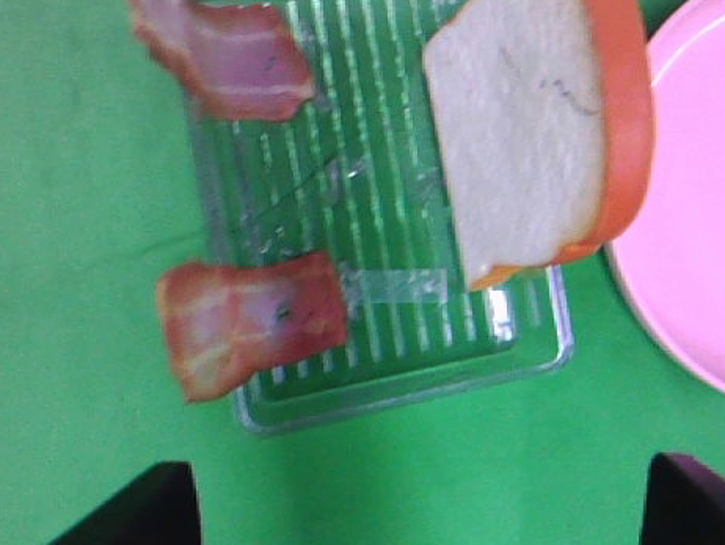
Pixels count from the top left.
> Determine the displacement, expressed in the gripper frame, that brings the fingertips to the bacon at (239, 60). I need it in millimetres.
left by 73 millimeters, up by 54 millimeters, forward by 248 millimeters
